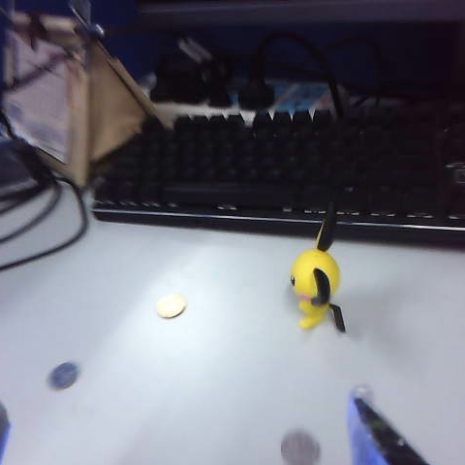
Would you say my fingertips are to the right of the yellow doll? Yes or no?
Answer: No
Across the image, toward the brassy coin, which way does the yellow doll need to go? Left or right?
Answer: Left
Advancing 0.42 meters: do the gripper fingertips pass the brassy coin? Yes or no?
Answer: Yes
